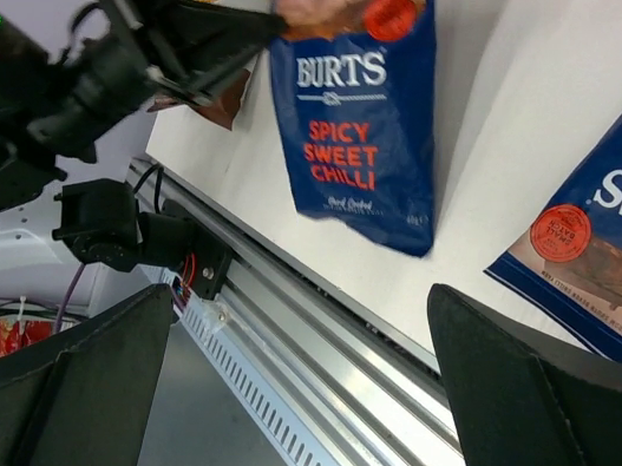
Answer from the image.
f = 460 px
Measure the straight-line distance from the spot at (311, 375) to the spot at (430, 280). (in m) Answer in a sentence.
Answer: The segment joining the spot at (311, 375) and the spot at (430, 280) has a length of 0.135 metres.
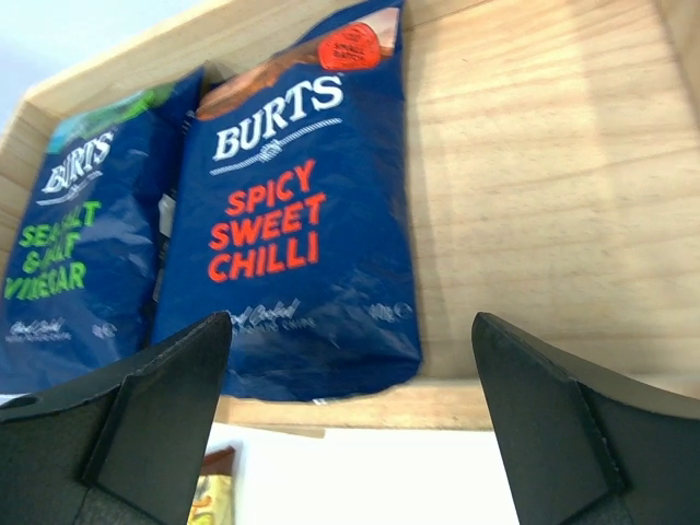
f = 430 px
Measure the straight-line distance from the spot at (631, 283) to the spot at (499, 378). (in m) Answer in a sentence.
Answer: The segment joining the spot at (631, 283) and the spot at (499, 378) has a length of 0.058 metres.
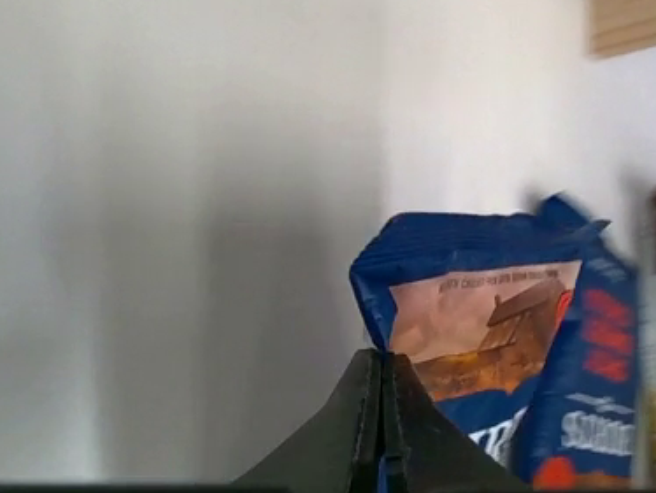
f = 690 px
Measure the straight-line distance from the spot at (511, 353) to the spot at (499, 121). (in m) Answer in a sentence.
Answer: The segment joining the spot at (511, 353) and the spot at (499, 121) has a length of 0.215 metres.
